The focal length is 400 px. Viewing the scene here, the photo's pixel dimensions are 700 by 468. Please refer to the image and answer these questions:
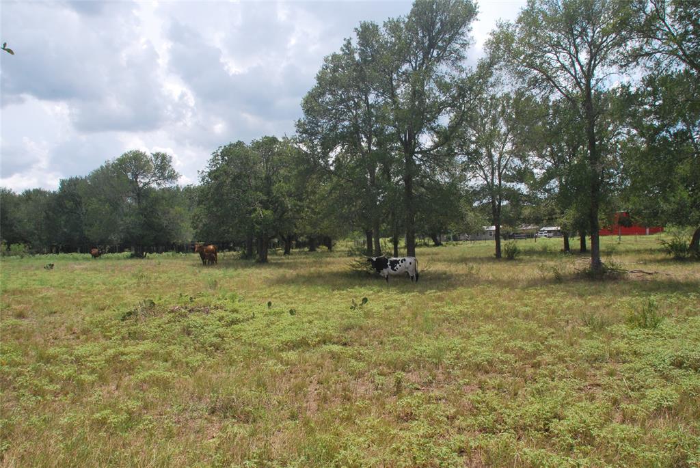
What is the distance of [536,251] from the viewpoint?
3753 centimetres

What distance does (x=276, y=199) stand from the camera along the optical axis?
31.6 meters

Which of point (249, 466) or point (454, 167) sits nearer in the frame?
point (249, 466)

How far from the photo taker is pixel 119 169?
5194 centimetres

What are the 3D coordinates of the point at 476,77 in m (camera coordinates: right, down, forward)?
(5.75, -7.14, 18.09)

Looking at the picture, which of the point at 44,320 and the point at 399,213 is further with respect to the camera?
the point at 399,213

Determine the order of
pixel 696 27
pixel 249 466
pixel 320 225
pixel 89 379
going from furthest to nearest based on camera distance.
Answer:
pixel 320 225 → pixel 696 27 → pixel 89 379 → pixel 249 466

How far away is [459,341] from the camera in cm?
727

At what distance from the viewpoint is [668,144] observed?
1327cm

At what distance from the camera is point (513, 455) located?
3689 millimetres

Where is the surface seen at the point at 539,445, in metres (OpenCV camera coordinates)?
(1.84, 2.06, 3.86)

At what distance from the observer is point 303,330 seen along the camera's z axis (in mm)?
8539

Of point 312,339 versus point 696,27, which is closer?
point 312,339

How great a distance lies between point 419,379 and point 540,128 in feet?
47.9

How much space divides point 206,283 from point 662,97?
18.9m

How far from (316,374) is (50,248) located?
3368 inches

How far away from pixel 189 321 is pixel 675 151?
52.1 feet

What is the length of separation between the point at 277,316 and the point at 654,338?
25.7ft

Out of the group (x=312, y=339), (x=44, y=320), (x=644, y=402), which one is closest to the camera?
(x=644, y=402)

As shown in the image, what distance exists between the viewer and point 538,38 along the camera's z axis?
1641 centimetres

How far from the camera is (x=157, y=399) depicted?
5.22 m

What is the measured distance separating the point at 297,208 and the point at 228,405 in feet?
89.4

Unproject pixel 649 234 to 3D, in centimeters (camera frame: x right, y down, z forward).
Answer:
(4948, 11, 6550)
